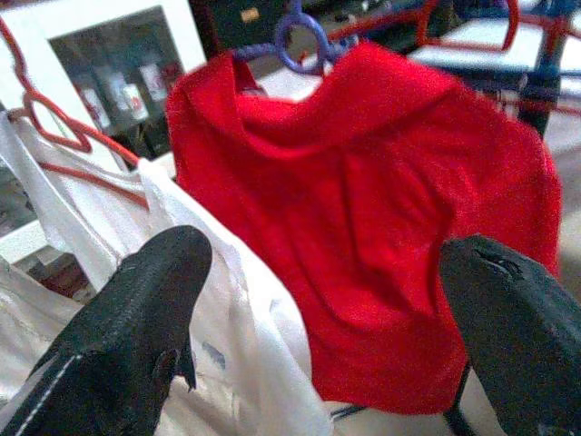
The spot at <484, 378> to the spot at <178, 354>, how far? In inches, please. Roughly is fine. Reply in plain English. Looks like 3 inches.
The spot at <388, 253> to the spot at <111, 213>, how far? In inches, please. Roughly is fine. Reply in plain English. Looks like 10 inches.
The spot at <64, 358> to the spot at <531, 289>, how far? In inches, please. Roughly is fine. Reply in plain English. Looks like 3 inches.
How far does the camera sit from the spot at <111, 213>? In inches, please. Roughly is fine. Reply in plain English. 14 inches from the camera.
Answer this for the image: the spot at <64, 358> closer to the camera than the spot at <178, 354>? Yes.
Which is closer to the camera if you compare the spot at <388, 253> and the spot at <531, 289>? Reply in plain English. The spot at <531, 289> is in front.
depth of the spot at <484, 378>
In inches, please. Roughly is fine. Reply in plain English. Depth: 3 inches.
